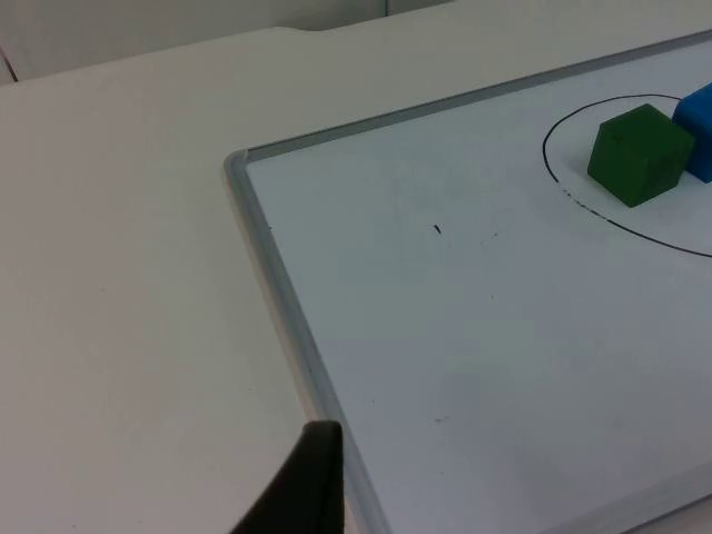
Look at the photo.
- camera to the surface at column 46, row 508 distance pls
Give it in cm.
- Roughly 39 centimeters.
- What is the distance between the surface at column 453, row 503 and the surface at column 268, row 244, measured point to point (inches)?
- Roughly 9 inches.
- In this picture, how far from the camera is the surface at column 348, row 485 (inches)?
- Roughly 16 inches.
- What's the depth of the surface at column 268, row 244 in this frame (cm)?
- Roughly 52 centimeters.
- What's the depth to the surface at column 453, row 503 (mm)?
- Roughly 386 millimeters.
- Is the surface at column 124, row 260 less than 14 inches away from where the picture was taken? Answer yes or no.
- No.
